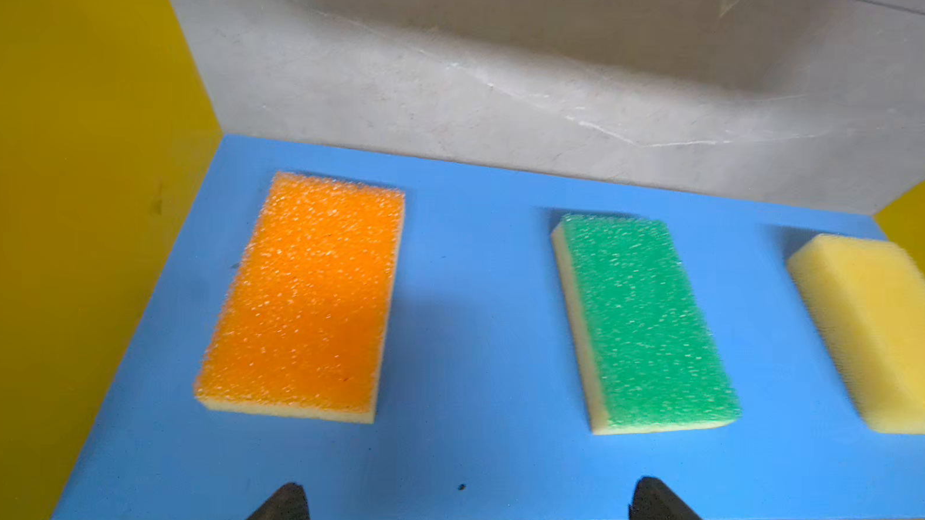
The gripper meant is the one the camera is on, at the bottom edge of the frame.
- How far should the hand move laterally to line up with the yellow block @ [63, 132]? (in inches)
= left 5.6
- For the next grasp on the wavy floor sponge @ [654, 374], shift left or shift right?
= right
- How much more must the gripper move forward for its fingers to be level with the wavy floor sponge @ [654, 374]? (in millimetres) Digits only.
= 88
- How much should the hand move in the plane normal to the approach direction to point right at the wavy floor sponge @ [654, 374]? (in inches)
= right 3.4 and down 1.2
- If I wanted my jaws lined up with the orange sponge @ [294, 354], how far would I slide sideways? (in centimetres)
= left 7.5
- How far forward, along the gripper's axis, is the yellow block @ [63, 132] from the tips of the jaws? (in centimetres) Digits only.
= 8.2
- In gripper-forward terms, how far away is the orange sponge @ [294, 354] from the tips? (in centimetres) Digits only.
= 7.4
